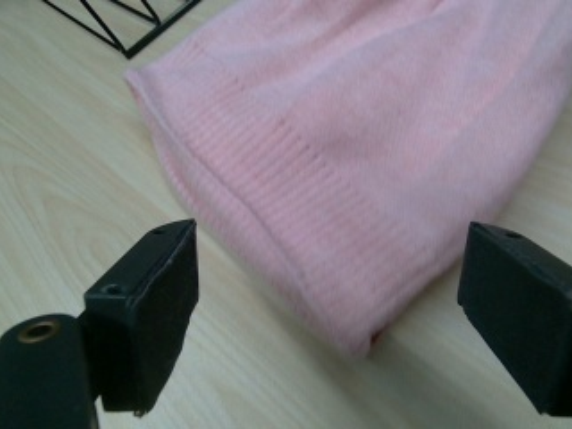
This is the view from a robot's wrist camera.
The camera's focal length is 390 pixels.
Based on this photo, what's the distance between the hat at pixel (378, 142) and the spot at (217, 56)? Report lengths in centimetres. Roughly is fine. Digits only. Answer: 10
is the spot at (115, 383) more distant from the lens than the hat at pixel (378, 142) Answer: no
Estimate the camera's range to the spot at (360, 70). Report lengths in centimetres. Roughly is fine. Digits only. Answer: 18
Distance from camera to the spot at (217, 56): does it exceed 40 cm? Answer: no
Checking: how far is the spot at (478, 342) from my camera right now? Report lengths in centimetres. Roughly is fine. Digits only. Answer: 14
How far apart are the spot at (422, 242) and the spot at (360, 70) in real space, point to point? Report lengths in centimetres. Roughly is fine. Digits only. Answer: 9
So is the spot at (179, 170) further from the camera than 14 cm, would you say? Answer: yes
